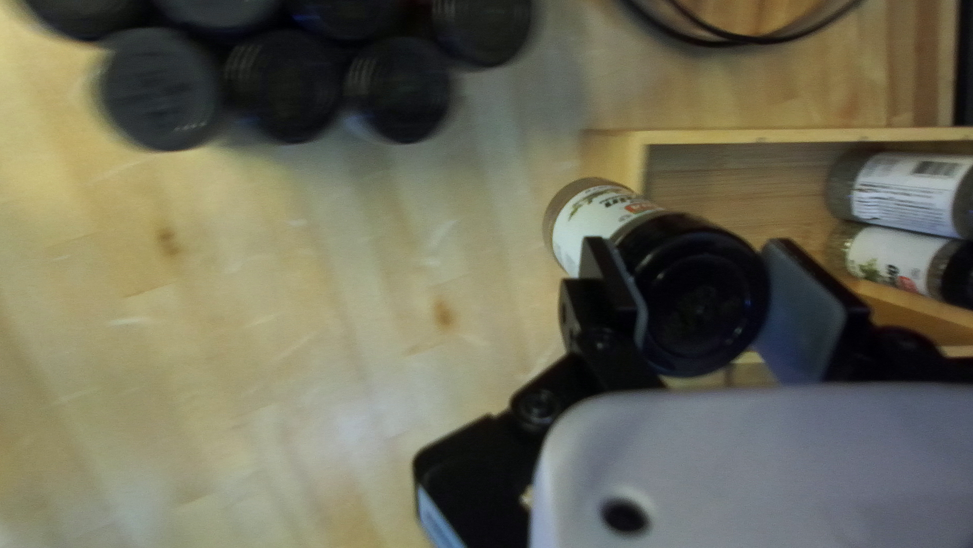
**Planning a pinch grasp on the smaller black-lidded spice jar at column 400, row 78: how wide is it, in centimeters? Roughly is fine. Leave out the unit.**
4

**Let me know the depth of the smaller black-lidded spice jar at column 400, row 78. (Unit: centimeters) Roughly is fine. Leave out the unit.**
22

